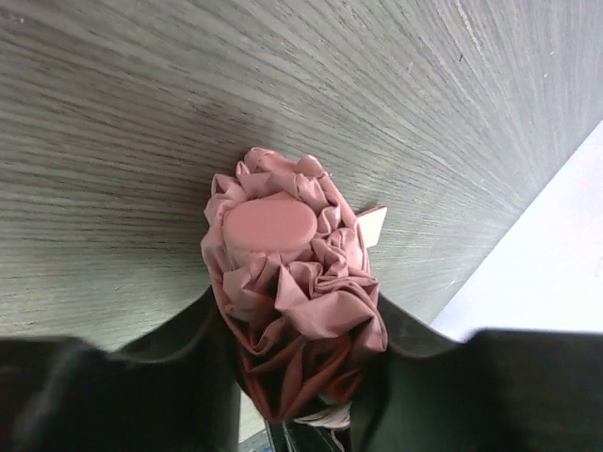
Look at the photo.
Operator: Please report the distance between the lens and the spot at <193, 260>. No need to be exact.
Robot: 13 cm
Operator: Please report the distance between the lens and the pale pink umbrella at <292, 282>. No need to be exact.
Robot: 8 cm
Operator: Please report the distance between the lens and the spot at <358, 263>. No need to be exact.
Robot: 10 cm
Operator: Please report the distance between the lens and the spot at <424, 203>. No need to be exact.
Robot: 25 cm
